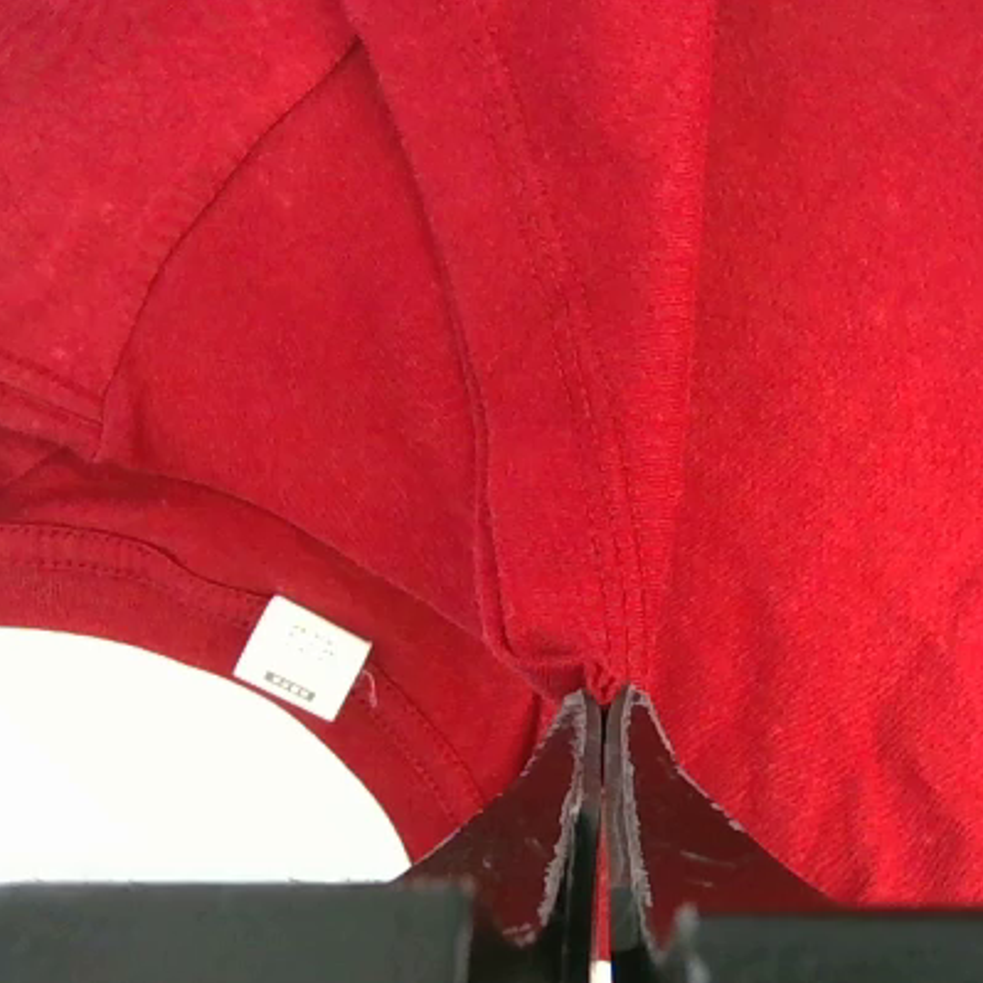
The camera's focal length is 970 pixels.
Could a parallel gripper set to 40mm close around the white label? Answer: Yes
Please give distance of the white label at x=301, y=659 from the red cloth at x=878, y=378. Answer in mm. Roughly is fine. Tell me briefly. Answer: Estimated: 151mm.
